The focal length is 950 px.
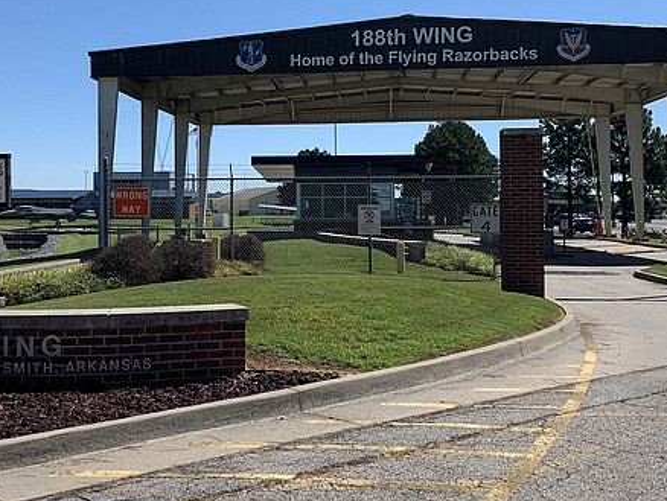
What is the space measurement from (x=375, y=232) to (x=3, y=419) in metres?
12.0

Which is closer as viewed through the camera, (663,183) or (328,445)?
(328,445)

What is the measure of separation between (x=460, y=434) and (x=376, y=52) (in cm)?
2278

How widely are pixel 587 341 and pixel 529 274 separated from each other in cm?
398

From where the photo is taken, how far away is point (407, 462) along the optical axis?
22.3 ft

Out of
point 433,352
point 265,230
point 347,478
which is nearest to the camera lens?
point 347,478

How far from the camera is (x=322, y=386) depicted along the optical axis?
872cm

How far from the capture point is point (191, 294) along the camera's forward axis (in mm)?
13228

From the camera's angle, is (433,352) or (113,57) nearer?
(433,352)

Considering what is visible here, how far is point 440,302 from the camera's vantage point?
13436 mm

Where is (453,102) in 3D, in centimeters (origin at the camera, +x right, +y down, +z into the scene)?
(517, -645, 4190)

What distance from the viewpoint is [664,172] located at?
72.0 m

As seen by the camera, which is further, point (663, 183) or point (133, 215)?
point (663, 183)

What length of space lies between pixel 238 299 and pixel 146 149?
21812 millimetres

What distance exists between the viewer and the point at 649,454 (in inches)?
281

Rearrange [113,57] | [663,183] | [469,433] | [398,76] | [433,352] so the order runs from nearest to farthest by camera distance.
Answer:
[469,433]
[433,352]
[113,57]
[398,76]
[663,183]

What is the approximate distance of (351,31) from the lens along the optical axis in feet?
95.0

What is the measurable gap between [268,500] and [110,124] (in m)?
24.2

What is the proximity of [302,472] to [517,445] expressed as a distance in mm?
1760

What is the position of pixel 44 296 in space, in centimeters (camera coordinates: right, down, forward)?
(-461, 74, 1496)

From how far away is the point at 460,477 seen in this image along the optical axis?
21.1ft

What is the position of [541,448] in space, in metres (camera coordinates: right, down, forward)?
(1.50, 1.43, 7.23)

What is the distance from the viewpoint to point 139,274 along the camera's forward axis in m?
17.0
